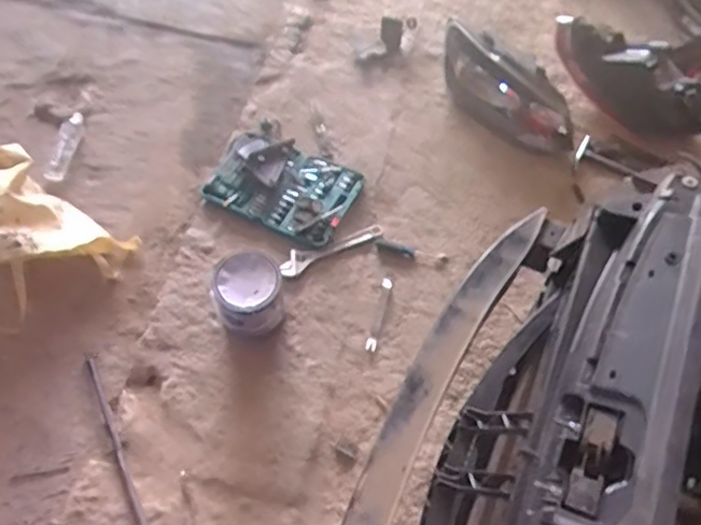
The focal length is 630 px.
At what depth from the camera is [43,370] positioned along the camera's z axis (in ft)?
5.020

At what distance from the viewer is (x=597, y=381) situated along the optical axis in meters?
0.700

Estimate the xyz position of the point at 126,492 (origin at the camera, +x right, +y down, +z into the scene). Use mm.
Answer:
(-493, 505, 1363)

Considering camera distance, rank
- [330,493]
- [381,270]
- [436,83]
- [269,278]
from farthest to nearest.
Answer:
[436,83]
[381,270]
[269,278]
[330,493]

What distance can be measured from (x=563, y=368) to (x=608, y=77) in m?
1.487

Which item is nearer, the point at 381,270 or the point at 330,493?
the point at 330,493

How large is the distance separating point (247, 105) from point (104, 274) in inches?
28.37

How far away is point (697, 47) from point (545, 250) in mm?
1369

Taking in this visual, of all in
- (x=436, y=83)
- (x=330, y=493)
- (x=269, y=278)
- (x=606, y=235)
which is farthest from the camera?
(x=436, y=83)

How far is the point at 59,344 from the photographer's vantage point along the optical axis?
158.1cm

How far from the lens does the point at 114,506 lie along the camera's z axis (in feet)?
4.418

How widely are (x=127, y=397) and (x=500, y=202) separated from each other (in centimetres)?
111.0

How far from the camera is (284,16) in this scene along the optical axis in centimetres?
232.2

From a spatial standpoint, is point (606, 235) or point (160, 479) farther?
point (160, 479)

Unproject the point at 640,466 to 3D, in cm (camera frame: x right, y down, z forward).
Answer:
(28.2, 19.9, 63.0)

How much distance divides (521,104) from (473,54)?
222 mm

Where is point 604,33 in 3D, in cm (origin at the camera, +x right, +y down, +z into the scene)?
(77.4, -69.9, 196.6)

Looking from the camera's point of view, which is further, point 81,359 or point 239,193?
point 239,193

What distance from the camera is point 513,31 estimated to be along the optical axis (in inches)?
90.71

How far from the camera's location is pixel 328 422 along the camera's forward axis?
144.0 centimetres

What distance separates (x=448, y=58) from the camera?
2.055 meters

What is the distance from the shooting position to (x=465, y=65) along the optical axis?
2012 millimetres

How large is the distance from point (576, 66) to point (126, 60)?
1.441m
